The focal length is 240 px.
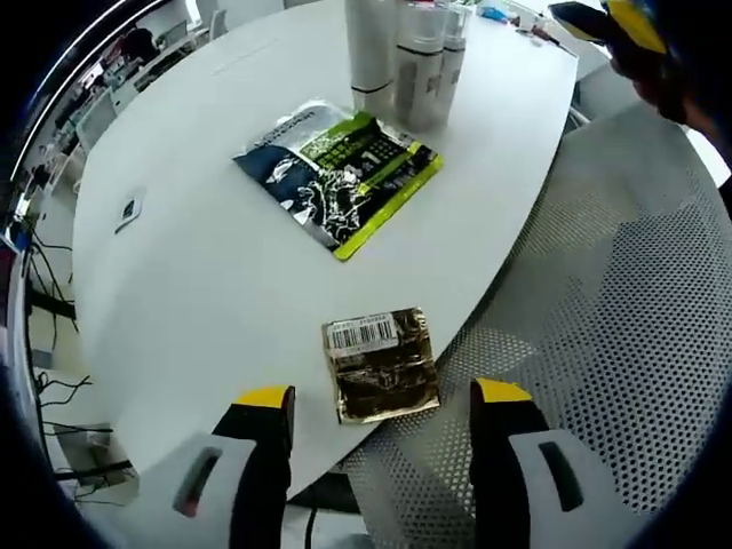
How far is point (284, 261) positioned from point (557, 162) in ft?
1.012

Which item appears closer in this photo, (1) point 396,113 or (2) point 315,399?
(2) point 315,399

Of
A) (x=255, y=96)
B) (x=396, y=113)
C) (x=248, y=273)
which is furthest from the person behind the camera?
(x=255, y=96)

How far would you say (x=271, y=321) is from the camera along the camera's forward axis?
14.5cm

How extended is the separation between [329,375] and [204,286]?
115 millimetres

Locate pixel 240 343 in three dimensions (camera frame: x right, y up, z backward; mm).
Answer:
(-87, -46, -141)

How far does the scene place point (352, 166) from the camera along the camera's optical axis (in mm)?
174

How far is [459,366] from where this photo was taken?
0.146 m

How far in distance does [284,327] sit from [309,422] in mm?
63

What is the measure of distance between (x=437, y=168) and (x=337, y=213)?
0.289 feet

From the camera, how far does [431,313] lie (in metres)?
0.145

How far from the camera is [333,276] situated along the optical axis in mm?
153

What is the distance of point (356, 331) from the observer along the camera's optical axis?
0.143 m

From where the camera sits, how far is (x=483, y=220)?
0.537 feet

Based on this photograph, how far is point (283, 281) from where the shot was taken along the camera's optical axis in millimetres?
152

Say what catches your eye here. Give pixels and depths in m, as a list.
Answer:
- green-and-dark pouch [340,174]: 0.172 m
- white table [206,275]: 0.154 m
- flat gold foil sachet [379,364]: 0.137 m

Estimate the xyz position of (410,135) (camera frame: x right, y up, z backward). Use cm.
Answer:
(3.5, 12.4, -18.9)

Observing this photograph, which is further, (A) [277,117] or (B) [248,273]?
(A) [277,117]
